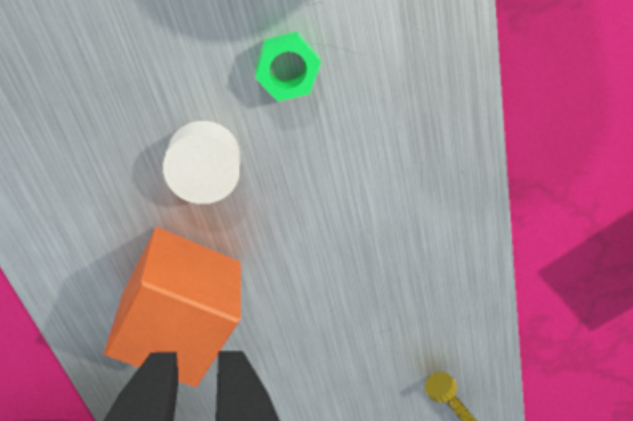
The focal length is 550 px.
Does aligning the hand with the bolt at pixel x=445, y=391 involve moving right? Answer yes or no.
Yes

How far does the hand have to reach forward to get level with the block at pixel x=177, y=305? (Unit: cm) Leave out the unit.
11.0

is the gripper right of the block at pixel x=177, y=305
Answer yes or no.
Yes

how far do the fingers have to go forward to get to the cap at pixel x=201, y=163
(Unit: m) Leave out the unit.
0.144

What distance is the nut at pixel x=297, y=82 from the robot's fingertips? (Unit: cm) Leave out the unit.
15.9

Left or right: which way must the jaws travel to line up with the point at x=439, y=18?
right

